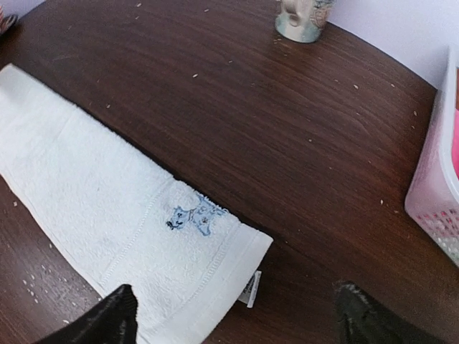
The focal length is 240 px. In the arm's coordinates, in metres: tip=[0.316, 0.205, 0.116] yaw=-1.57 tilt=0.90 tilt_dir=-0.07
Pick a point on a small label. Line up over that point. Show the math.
Small label: pixel (247, 297)
Spot straight below the gripper: (227, 294)
Offset right in the picture ≈ 0.017 m
Offset up in the picture ≈ -0.002 m
Picture right, in the arm's axes = (cos(yaw), sin(yaw)) = (cos(-1.57), sin(-1.57)) = (0.001, -1.000)
Picture up, in the arm's axes = (-sin(yaw), cos(yaw)) = (1.000, 0.001)
Move = offset right · picture right + offset up · picture up = 0.017 · (0.001, -1.000) + (-0.002) · (1.000, 0.001) = (-0.002, -0.017) m
Target = tip + move = (0.316, 0.205) + (-0.002, -0.017) = (0.314, 0.188) m
Distance to move = √((-0.002)² + (-0.017)²) = 0.017 m
Lined up already (within 0.02 m)? 0.017 < 0.02, so yes
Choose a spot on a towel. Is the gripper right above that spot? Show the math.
Towel: pixel (126, 223)
Spot straight below the gripper: (227, 294)
Offset right in the picture ≈ -0.089 m
Offset up in the picture ≈ 0.057 m
Picture right, in the arm's axes = (cos(yaw), sin(yaw)) = (cos(-1.57), sin(-1.57)) = (0.001, -1.000)
Picture up, in the arm's axes = (-sin(yaw), cos(yaw)) = (1.000, 0.001)
Move = offset right · picture right + offset up · picture up = -0.089 · (0.001, -1.000) + 0.057 · (1.000, 0.001) = (0.057, 0.089) m
Target = tip + move = (0.316, 0.205) + (0.057, 0.089) = (0.373, 0.294) m
Distance to move = √(0.057² + 0.089²) = 0.106 m
Lined up (within 0.02 m)? 0.106 ≥ 0.02, so no
